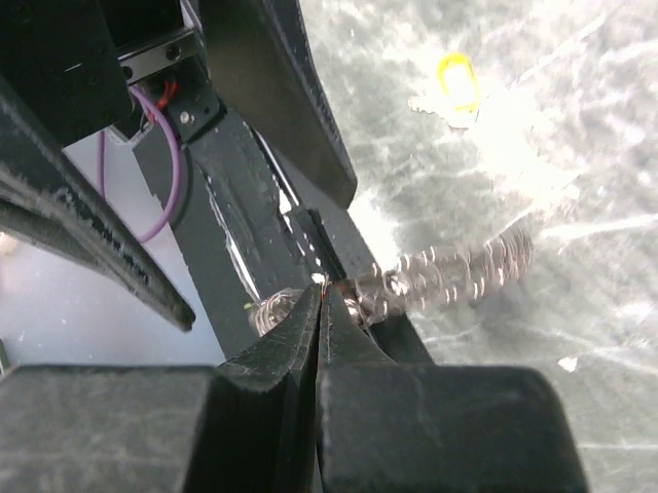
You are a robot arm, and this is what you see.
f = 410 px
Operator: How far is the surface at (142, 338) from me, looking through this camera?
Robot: 0.387 m
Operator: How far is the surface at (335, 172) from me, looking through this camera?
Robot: 0.129 m
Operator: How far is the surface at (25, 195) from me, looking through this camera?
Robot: 0.086 m
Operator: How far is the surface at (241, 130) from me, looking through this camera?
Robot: 0.370 m
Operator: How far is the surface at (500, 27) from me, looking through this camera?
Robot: 0.286 m
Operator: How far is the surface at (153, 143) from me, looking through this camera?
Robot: 0.410 m
